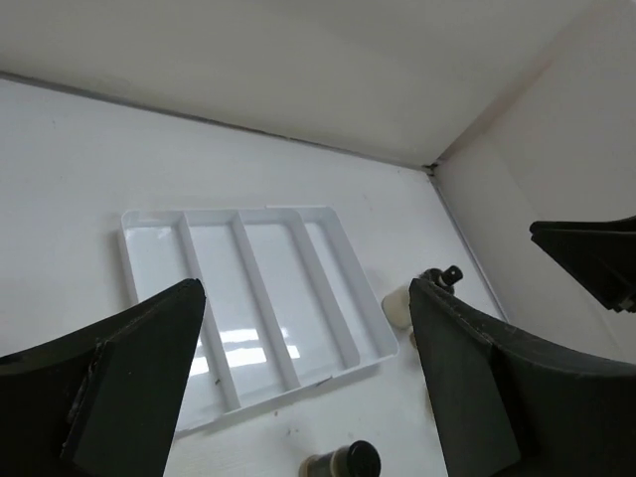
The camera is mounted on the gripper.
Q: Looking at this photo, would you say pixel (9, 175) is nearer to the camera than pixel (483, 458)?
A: No
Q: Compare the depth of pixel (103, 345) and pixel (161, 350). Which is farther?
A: pixel (161, 350)
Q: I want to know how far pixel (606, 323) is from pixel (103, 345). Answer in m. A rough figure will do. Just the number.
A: 0.91
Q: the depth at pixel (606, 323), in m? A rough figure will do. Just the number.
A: 0.75
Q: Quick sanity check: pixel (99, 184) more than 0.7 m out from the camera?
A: No
